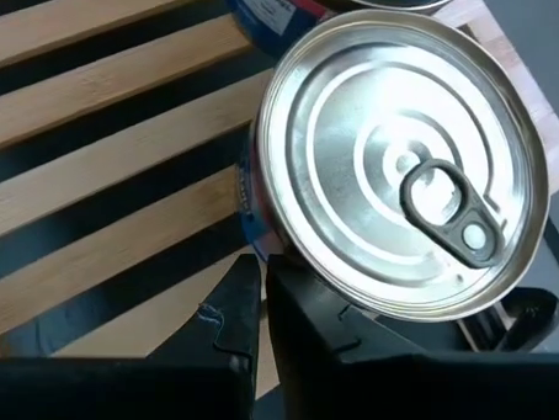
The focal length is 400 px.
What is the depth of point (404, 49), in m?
0.112
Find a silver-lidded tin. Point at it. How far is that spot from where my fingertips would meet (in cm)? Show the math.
Where the fingertips would meet: at (270, 275), depth ≈ 10.9 cm
Silver-lidded tin: at (402, 180), depth ≈ 10.4 cm
Forward = object depth − fingertip depth = 10.4 − 10.9 = -0.5 cm
Right of the fingertips ≈ 3.4 cm
Down from the fingertips ≈ -2.5 cm
Distance = √(forward² + right² + down²) = √((-0.5)² + 3.4² + (-2.5)²) = 4.2 cm
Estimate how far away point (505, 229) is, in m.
0.109
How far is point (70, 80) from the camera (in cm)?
13.6
